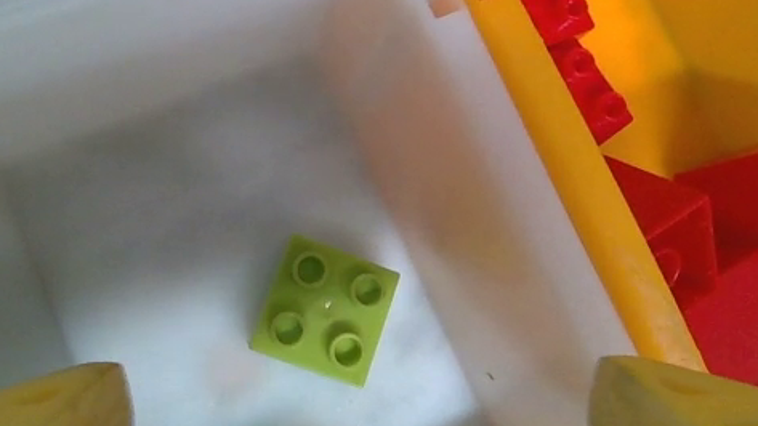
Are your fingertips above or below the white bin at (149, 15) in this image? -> Below
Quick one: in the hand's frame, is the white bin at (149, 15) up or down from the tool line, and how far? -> Up by 0.042 meters
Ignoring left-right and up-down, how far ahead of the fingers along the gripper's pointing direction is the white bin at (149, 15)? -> 0.060 meters
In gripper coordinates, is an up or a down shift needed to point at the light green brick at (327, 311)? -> Down
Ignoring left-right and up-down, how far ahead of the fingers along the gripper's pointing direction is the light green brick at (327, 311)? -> 0.060 meters
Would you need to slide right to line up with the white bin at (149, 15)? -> No
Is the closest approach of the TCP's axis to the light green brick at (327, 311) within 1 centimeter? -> No
